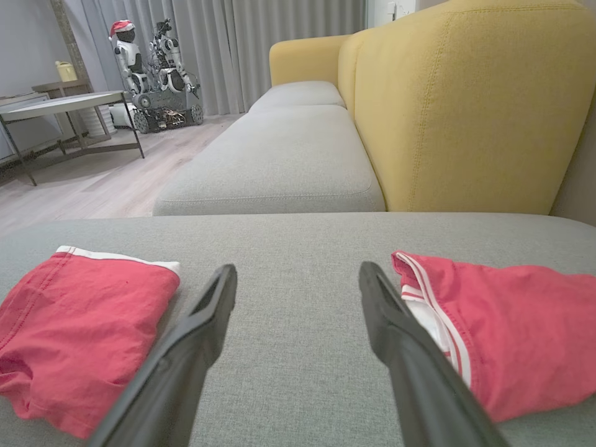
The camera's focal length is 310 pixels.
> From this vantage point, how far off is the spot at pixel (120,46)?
3229 mm
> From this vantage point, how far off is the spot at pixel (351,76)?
1669 mm
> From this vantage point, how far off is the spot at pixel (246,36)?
3444 mm
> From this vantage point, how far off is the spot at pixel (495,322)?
239 mm
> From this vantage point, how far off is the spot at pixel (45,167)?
2343 mm
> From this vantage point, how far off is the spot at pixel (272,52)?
2792 mm
